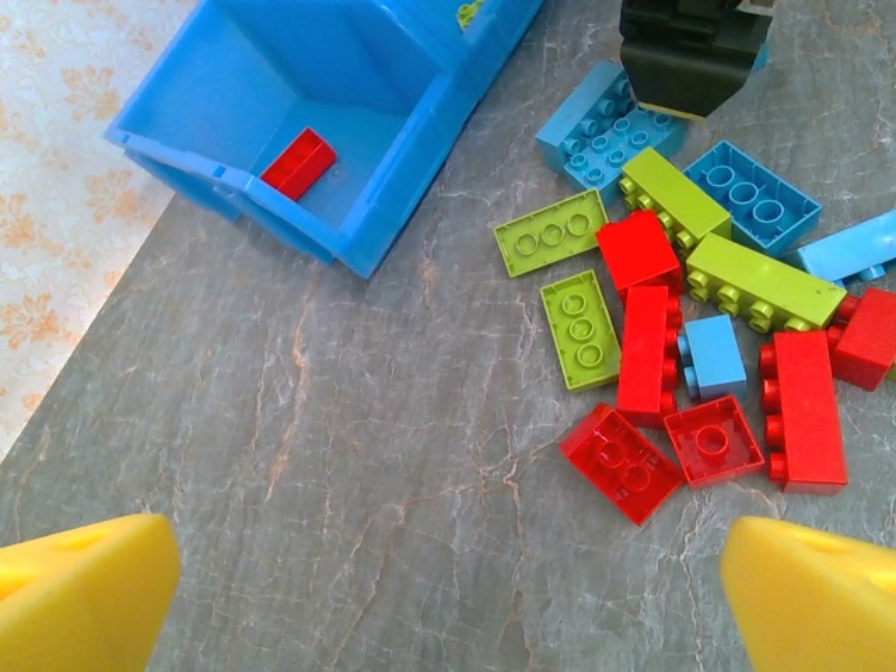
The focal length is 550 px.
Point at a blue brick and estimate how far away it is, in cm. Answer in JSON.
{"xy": [773, 213], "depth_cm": 26.9}
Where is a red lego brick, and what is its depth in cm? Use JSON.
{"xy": [623, 465], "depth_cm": 25.7}
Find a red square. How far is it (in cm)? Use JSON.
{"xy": [717, 448], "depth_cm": 24.5}
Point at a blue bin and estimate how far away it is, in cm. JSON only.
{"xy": [384, 76], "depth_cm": 40.3}
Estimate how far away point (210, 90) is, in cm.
46.2
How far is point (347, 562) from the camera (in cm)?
31.9
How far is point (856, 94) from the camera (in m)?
0.292
